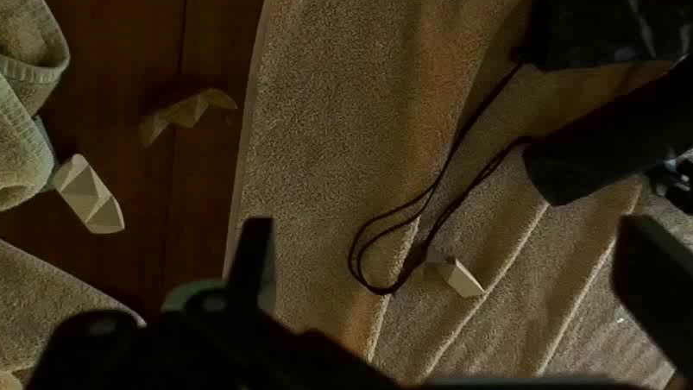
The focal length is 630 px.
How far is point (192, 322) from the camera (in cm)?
11.1
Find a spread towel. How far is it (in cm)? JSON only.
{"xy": [368, 54], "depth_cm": 49.9}
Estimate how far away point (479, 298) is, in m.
0.670
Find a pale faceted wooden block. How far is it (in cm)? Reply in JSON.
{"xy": [92, 194], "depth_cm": 48.4}
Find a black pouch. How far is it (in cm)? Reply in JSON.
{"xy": [687, 72], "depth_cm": 55.9}
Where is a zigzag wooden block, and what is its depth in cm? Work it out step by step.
Pixel: (188, 114)
Endpoints: (139, 133), (229, 95)
Apparent span = √((229 − 139)² + (133 − 95)²) = 98 px
True span ≈ 7.2 cm
Depth = focal length × true span / apparent span = 630 × 7.2 / 98 = 46.3 cm
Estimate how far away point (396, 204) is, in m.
0.576
